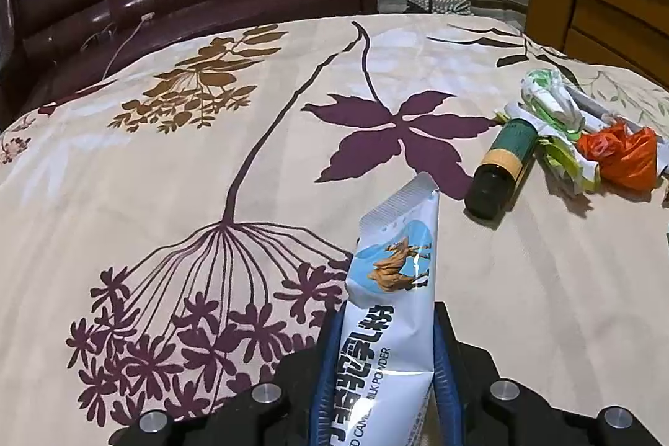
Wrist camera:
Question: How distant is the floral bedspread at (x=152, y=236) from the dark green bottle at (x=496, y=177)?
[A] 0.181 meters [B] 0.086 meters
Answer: A

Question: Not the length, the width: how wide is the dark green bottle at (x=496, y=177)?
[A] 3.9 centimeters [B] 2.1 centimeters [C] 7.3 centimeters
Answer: B

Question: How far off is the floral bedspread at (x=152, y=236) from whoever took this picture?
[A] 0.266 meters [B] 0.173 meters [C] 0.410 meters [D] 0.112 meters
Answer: B

